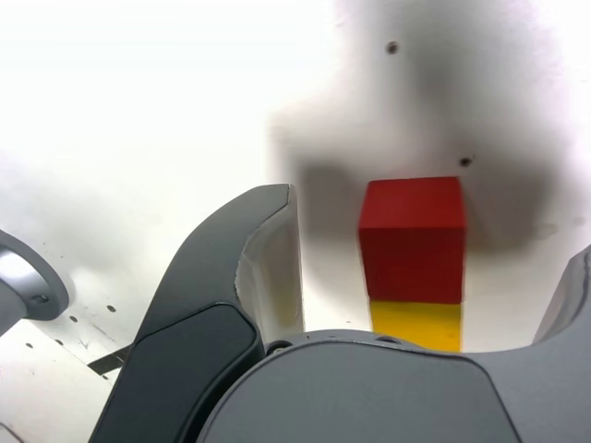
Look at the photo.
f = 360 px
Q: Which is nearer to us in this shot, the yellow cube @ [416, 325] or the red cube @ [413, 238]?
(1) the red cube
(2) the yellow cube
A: (1) the red cube
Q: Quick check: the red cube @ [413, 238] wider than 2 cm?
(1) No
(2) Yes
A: (2) Yes
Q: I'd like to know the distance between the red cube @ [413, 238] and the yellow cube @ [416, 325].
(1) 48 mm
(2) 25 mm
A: (1) 48 mm
